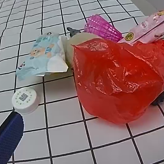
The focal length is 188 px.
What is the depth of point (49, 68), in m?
0.22
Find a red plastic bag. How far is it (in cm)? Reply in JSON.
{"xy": [122, 80], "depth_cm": 16.7}
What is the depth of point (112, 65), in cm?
18.1
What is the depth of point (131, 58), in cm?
17.7
